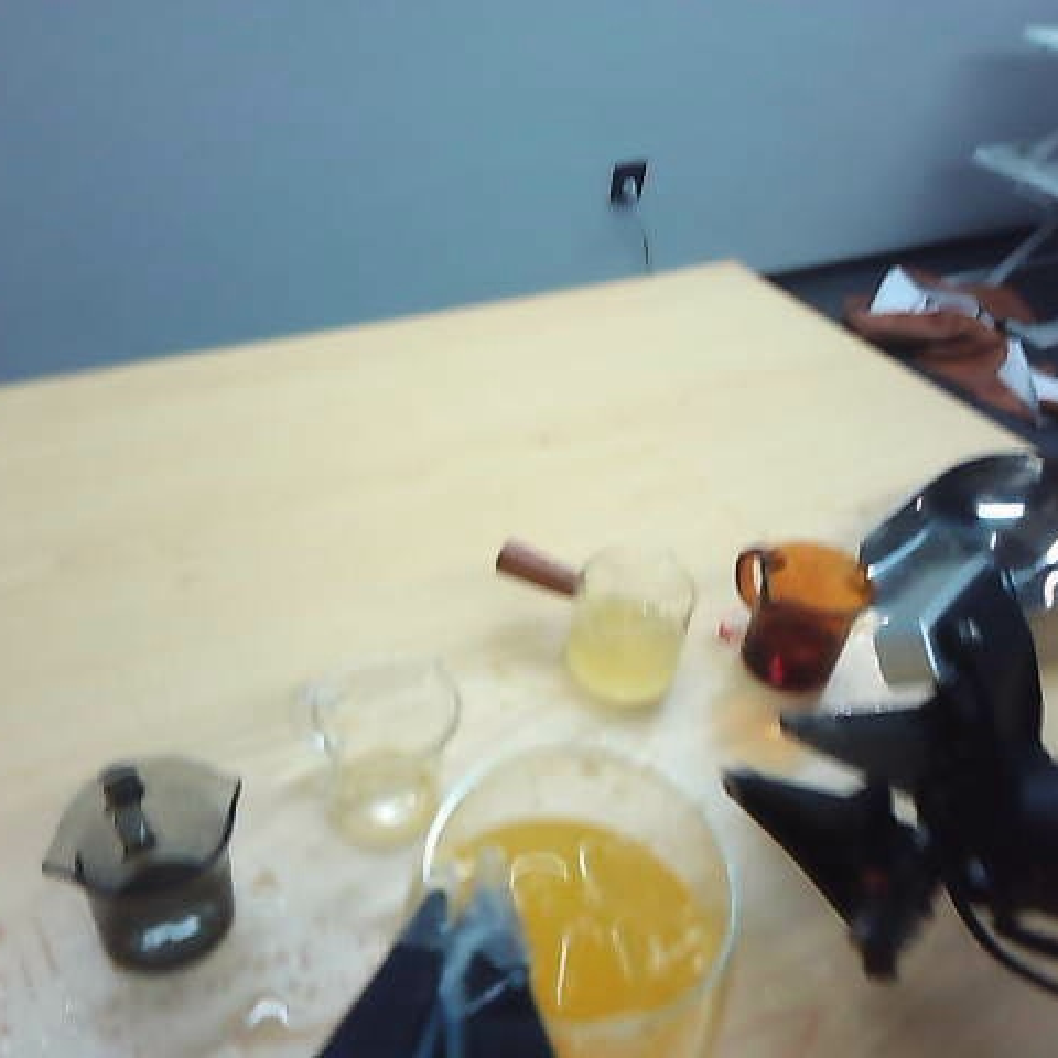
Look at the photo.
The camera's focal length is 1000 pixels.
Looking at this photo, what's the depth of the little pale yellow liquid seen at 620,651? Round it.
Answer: 50 centimetres.
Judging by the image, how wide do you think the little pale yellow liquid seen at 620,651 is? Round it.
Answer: 6 centimetres.
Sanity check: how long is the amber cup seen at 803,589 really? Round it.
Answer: 8 centimetres.
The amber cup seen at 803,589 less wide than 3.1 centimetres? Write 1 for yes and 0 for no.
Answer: 0
